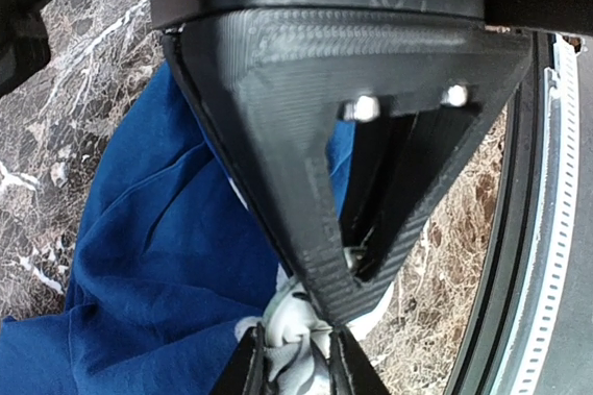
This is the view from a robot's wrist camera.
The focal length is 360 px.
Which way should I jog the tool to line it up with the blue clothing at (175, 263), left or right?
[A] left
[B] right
[A]

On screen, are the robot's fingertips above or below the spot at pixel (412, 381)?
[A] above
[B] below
[A]

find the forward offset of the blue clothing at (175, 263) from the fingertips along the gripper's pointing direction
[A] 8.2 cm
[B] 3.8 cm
[A]

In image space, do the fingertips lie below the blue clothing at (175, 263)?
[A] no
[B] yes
[B]

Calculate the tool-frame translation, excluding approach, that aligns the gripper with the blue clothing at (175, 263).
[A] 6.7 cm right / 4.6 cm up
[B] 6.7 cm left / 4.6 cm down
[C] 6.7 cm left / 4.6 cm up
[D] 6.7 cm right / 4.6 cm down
[B]

